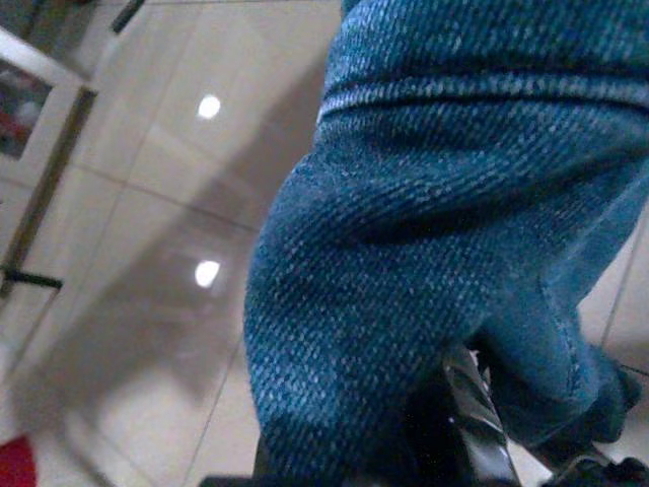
What is the depth value of pixel column 218, row 432 in centimeters? Answer in a sentence. Answer: Pixel column 218, row 432 lies at roughly 79.1 cm from the camera.
What is the depth value of pixel column 190, row 133 in centimeters? Answer in a sentence. Answer: Pixel column 190, row 133 lies at roughly 102.6 cm from the camera.
What is the depth value of pixel column 439, row 160 in centimeters? Answer in a sentence. Answer: Pixel column 439, row 160 lies at roughly 5.5 cm from the camera.
